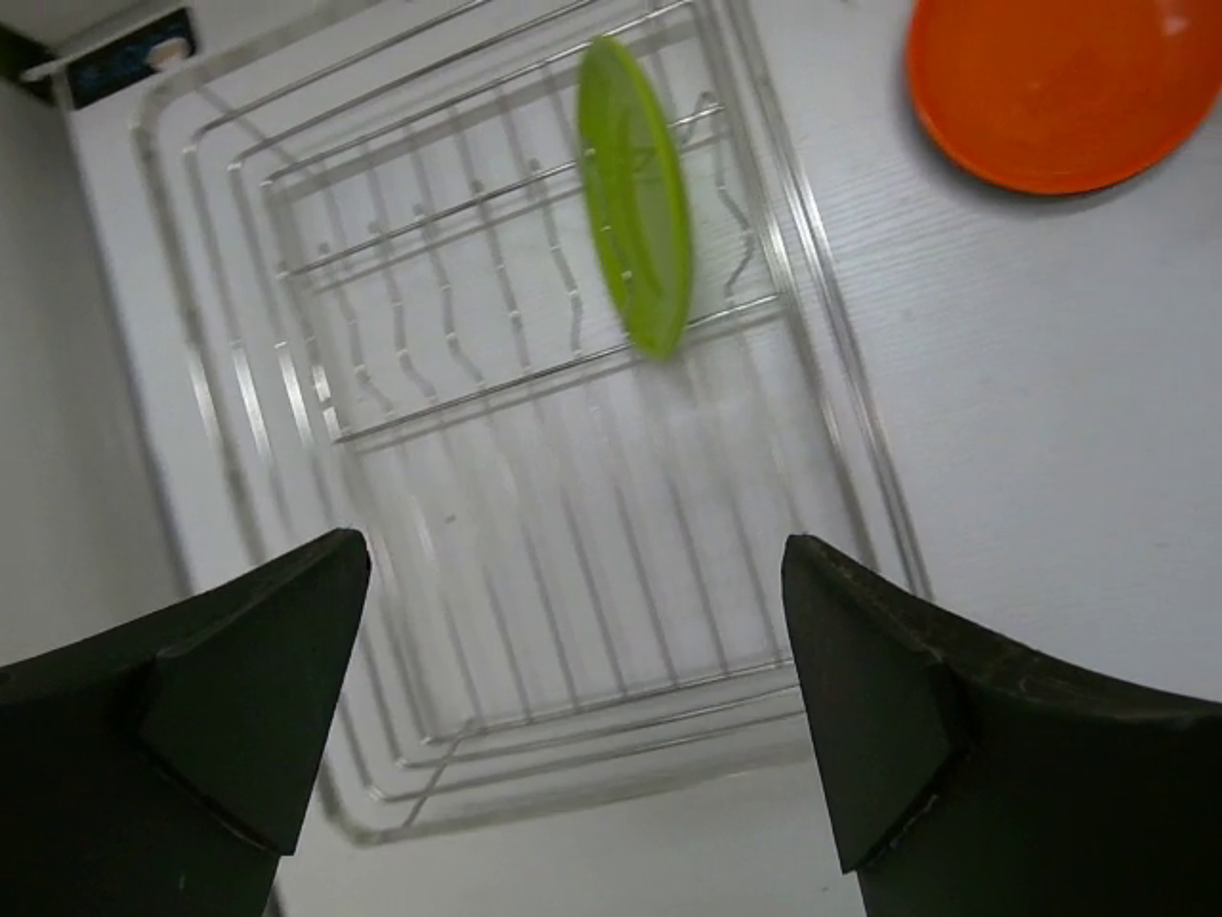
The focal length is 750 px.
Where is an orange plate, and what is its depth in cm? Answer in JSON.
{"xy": [1051, 96], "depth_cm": 38.5}
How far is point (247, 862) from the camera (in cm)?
10.3
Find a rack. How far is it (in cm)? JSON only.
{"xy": [417, 371], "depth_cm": 47.5}
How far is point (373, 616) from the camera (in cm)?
48.8
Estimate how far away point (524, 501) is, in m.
0.463
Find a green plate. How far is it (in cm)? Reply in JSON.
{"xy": [613, 153], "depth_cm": 39.0}
